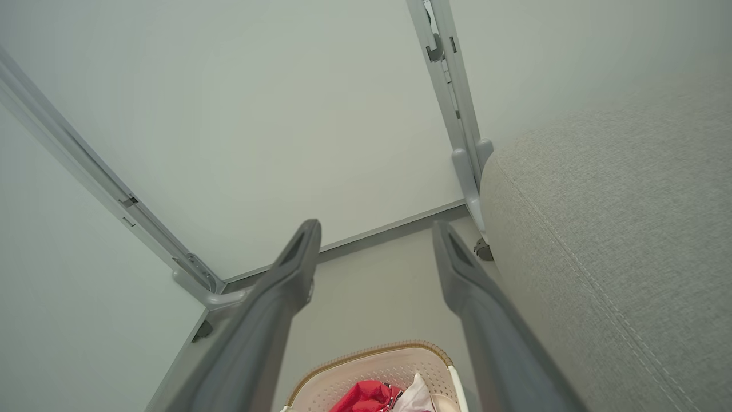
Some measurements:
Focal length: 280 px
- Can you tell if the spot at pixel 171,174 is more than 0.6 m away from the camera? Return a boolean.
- True
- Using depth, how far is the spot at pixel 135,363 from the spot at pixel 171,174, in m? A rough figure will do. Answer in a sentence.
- I'd say 0.52 m.
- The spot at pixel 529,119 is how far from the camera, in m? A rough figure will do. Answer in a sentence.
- Its depth is about 0.71 m.
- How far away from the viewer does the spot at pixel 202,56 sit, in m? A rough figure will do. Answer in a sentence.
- Its depth is about 0.66 m.
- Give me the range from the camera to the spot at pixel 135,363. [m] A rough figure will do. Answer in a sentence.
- The spot at pixel 135,363 sits about 0.71 m away.
